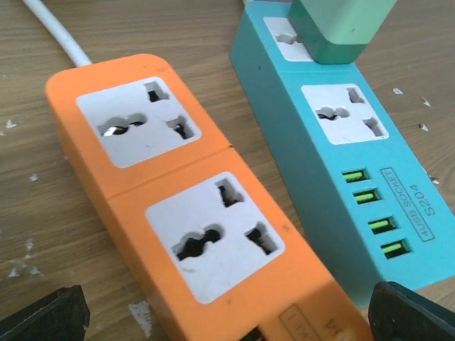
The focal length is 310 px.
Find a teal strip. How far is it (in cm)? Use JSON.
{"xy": [354, 152], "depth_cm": 13.0}
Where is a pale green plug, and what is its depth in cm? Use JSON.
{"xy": [339, 27], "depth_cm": 13.5}
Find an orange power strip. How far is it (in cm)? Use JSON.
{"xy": [188, 224], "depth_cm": 9.5}
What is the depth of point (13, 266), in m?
0.11
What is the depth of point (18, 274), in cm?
10.6
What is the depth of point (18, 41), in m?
0.15
